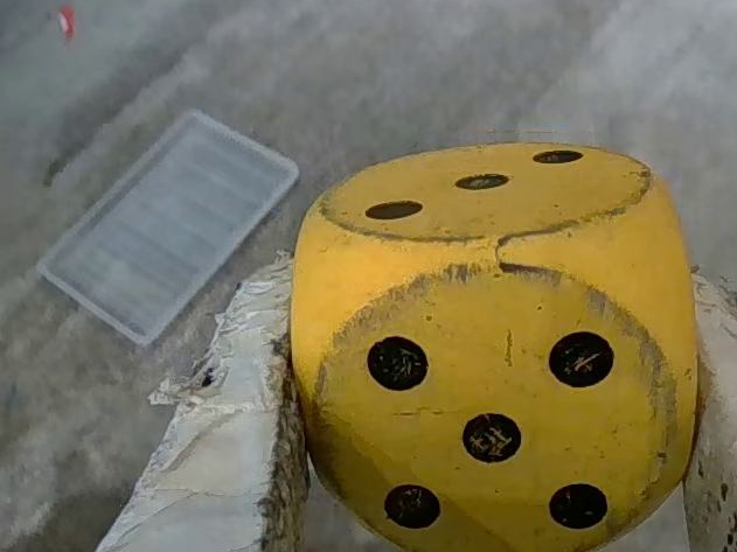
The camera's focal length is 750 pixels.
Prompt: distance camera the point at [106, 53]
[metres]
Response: 1.061 m.

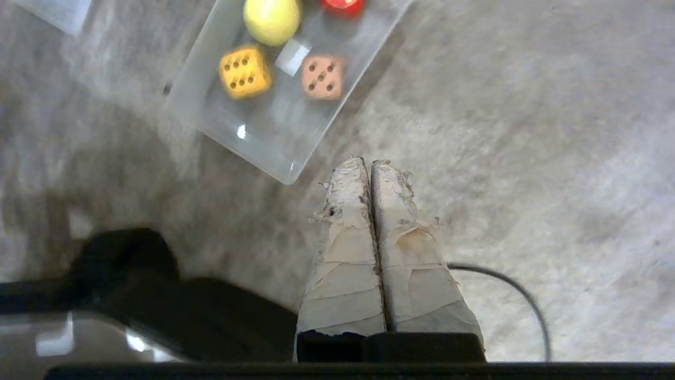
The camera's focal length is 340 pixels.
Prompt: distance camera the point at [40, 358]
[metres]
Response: 0.286 m.

